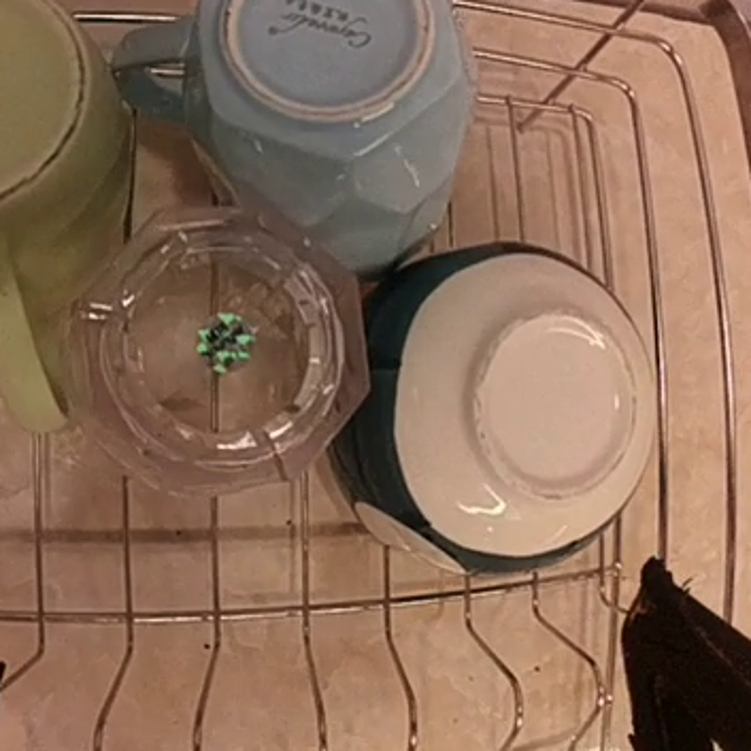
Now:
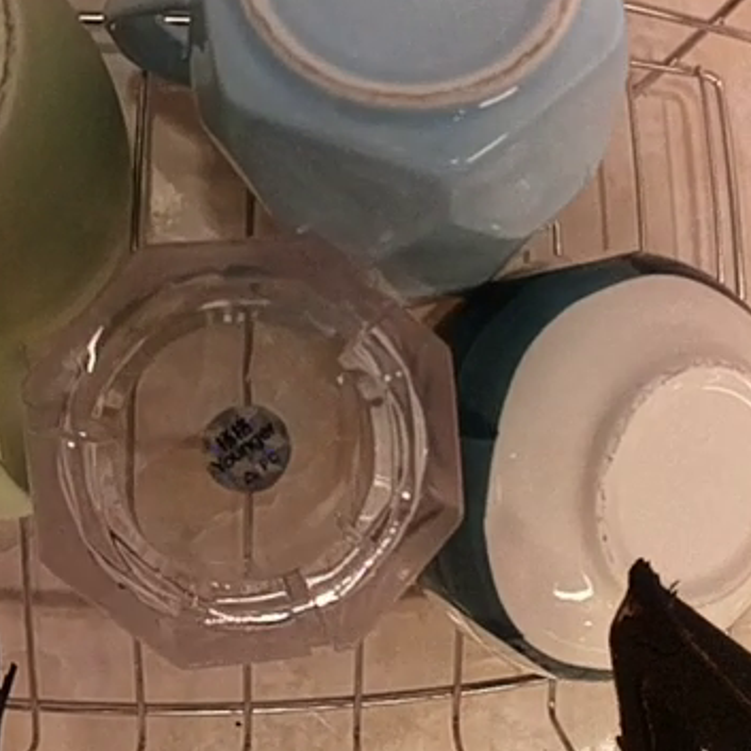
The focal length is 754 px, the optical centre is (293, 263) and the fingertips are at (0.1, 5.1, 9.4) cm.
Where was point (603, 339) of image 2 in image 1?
[476, 296]
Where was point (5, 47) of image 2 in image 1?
[79, 81]
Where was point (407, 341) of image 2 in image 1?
[329, 277]
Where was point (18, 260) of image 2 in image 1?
[72, 223]
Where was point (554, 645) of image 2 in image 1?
[457, 534]
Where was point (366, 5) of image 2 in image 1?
[301, 59]
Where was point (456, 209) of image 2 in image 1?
[359, 187]
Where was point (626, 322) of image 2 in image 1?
[494, 284]
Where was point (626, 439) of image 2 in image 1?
[494, 363]
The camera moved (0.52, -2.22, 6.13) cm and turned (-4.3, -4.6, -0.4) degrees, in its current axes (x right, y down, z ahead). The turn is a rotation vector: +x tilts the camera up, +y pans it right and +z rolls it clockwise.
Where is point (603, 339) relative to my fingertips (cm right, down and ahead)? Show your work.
In image 1: (476, 296)
Lens distortion: noticeable, but triangulation still works here
Without the rotation = (476, 296) rotated by (4.3, 4.6, 0.4) degrees = (541, 241)
Shift in y = 241 - 339 = -98 px
Pixels from centre = 241 - 263 = -22 px
Depth = (focal length * move down - pixels from centre * move ahead) / shift = (754 * (-2.22) - (-22) * 6.13) / (-98) = (-1673.88 - (-134.86)) / (-98) = -1539.02 / (-98) = 15.7 cm
Right of the camera ≈ 6.9 cm
Down from the camera ≈ 1.7 cm
From the fingertips = (right, down, depth) - fingertips = (6.9, 1.7, 15.7) - (0.1, 5.1, 9.4) = (6.8, -3.4, 6.3) cm
Between the fingers? no
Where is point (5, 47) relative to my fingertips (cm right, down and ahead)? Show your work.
In image 1: (79, 81)
Lens distortion: noticeable, but triangulation still works here
Without the rotation = (79, 81) rotated by (4.3, 4.6, 0.4) degrees = (141, 23)
Shift in x = 141 - 5 = 136 px
Pixels from centre = 141 - 293 = -152 px
Depth = (focal length * move right - pixels from centre * move ahead) / shift = (754 * 0.52 - (-152) * 6.13) / 136 = (392.08 - (-931.76)) / 136 = 1323.84 / 136 = 9.7 cm
Right of the camera ≈ -4.0 cm
Down from the camera ≈ -3.0 cm
From the fingertips = (right, down, depth) - fingertips = (-4.0, -3.0, 9.7) - (0.1, 5.1, 9.4) = (-4.1, -8.1, 0.3) cm
Between the fingers? no
